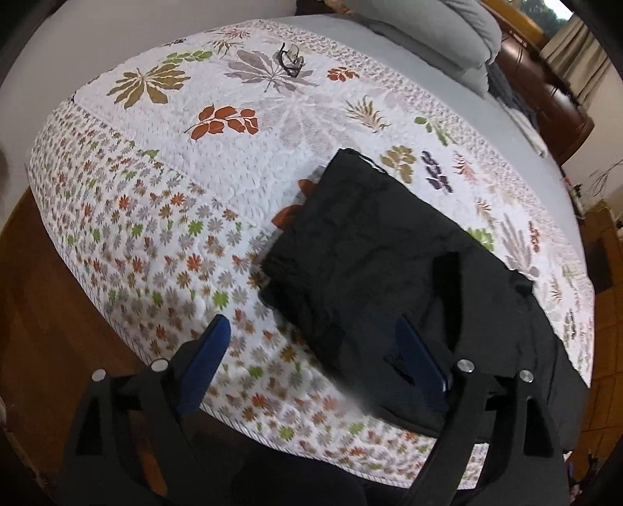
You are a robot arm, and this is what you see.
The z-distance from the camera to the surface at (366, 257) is 17.6 centimeters.
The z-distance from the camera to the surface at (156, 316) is 16.4 centimeters.
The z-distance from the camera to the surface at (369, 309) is 16.4 centimeters.
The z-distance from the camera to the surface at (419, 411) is 15.5 centimeters.
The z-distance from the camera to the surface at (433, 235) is 19.9 centimeters.
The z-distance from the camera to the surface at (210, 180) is 19.8 centimeters.
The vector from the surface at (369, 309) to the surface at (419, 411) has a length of 10.5 centimeters.
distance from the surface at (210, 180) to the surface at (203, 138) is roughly 5.9 centimeters
